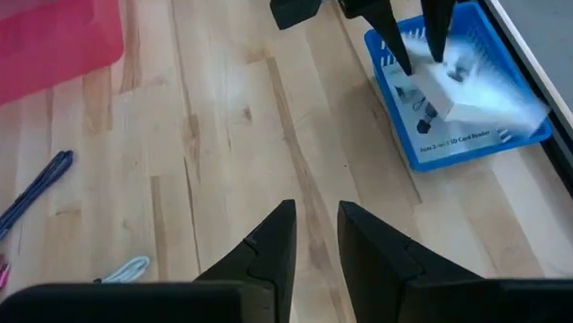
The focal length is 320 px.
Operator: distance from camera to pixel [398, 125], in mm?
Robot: approx. 284 mm
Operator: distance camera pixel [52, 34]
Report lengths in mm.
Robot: approx. 481 mm
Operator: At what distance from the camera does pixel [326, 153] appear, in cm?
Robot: approx. 34.4 cm
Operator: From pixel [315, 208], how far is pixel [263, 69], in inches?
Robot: approx. 7.2 in
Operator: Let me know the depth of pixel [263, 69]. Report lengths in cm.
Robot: approx. 39.5 cm
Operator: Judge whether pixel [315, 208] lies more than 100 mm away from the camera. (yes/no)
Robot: yes
